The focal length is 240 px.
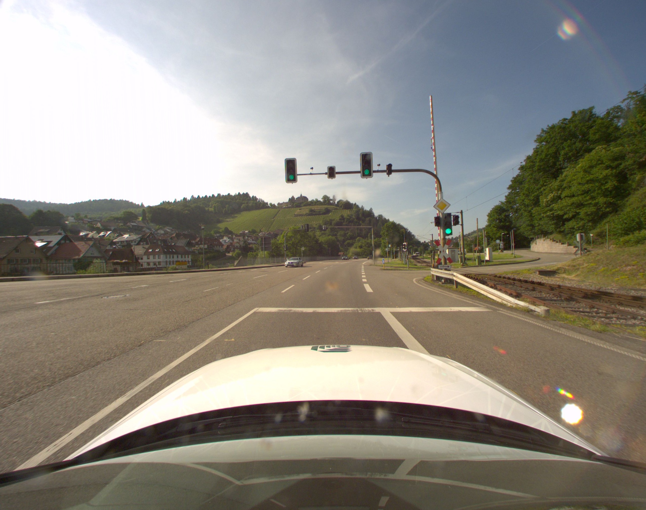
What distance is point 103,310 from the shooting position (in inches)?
267

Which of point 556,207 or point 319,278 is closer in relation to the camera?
point 319,278

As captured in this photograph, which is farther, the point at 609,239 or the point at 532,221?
the point at 532,221

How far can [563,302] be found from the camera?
8.53 m

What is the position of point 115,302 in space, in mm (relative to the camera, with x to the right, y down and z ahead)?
(-7005, 1586, 7999)

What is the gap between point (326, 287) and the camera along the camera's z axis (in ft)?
38.0

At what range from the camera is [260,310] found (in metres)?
6.80

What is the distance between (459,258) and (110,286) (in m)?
45.0

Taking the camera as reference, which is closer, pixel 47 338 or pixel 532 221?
pixel 47 338

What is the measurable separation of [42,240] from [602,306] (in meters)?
117

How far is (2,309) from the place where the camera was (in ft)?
22.4

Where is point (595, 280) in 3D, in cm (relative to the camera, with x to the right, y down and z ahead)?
(1590, 155, 1432)

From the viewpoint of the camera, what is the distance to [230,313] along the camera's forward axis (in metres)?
6.46

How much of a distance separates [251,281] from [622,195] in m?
57.5

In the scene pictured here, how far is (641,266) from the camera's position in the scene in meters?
12.8

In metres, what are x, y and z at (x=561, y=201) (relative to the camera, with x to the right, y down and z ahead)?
(45.03, -9.79, 46.43)

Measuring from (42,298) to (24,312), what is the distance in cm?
315

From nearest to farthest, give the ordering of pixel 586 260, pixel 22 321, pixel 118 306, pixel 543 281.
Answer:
pixel 22 321, pixel 118 306, pixel 543 281, pixel 586 260

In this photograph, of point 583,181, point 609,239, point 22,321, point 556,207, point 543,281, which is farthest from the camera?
point 556,207

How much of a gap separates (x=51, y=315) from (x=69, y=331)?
91.1 inches

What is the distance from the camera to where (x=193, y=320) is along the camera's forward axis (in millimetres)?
5746

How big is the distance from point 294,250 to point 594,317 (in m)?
67.9

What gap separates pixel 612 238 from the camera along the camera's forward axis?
845 inches
